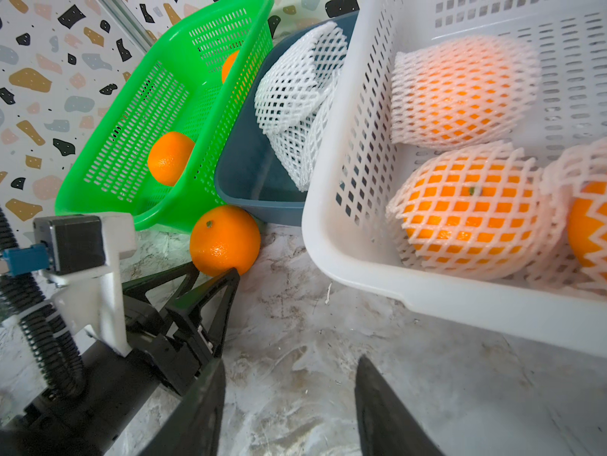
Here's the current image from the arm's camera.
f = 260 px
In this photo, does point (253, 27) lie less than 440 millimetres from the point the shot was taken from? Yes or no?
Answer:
yes
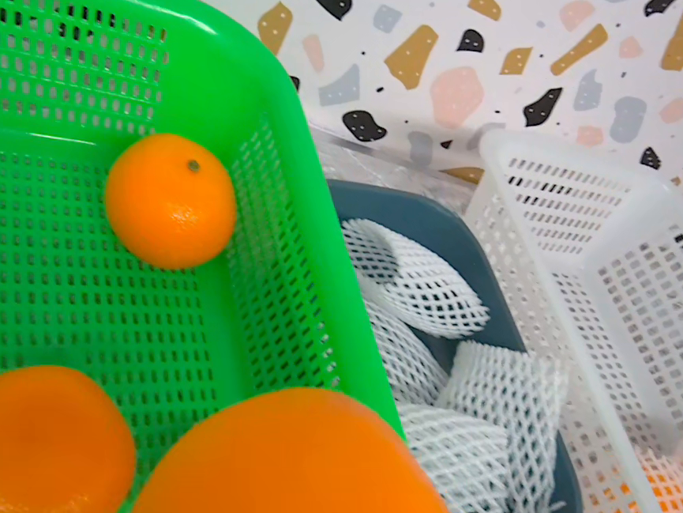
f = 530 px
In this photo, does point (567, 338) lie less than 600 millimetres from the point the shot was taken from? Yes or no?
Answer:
yes
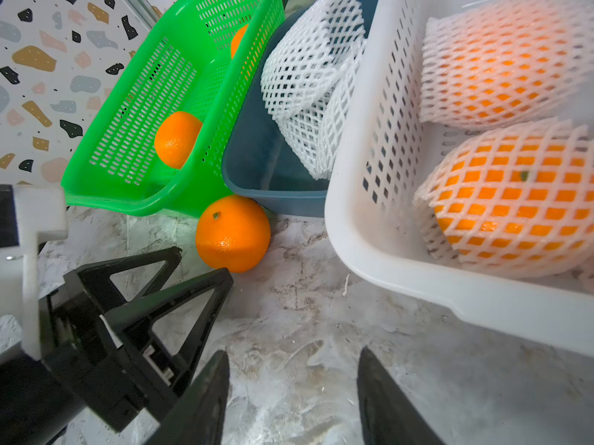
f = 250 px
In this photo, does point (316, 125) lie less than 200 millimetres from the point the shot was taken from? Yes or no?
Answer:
no
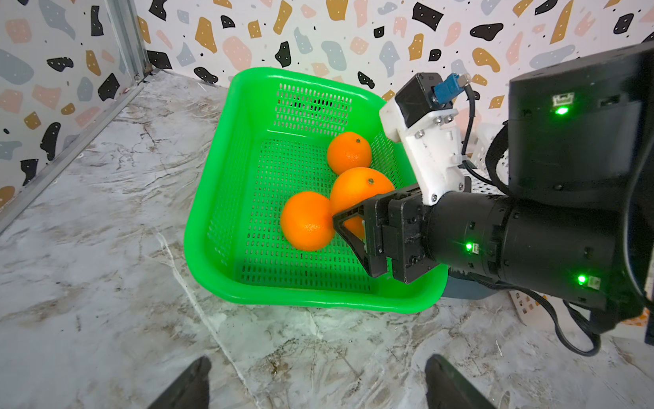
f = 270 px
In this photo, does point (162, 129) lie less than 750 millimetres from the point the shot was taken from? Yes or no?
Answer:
yes
